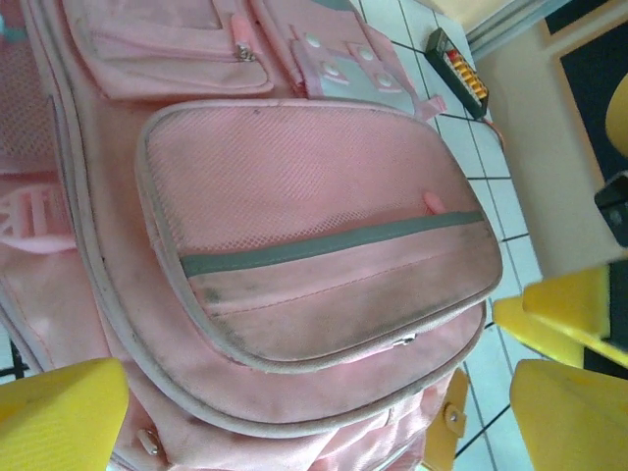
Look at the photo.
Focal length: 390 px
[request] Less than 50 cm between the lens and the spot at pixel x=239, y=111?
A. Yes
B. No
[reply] A. Yes
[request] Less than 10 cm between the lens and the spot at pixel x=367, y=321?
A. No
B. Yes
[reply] A. No
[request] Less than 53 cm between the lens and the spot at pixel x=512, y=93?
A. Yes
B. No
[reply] B. No
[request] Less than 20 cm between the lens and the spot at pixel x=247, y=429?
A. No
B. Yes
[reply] B. Yes
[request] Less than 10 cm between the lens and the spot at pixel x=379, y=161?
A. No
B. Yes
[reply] A. No
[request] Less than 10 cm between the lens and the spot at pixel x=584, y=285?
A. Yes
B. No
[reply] B. No
